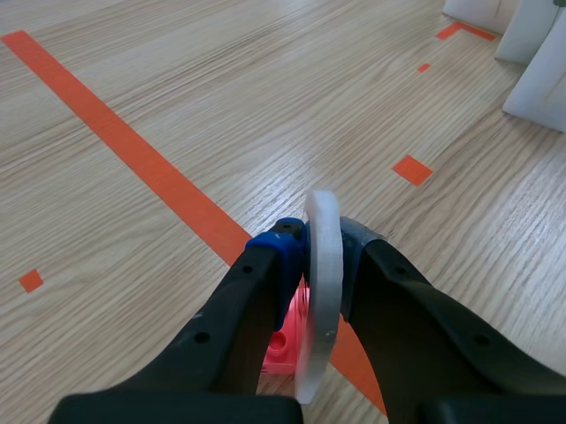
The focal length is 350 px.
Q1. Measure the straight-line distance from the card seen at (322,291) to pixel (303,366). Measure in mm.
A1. Close to 42mm.

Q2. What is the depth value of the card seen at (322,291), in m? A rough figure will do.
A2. Looks like 0.11m.

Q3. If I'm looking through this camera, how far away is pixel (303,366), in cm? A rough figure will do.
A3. Depth: 14cm.

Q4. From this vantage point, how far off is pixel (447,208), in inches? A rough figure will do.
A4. Pixel (447,208) sits about 8in away.

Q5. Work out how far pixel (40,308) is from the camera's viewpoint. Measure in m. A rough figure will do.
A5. Depth: 0.16m.

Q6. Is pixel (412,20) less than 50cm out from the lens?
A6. yes

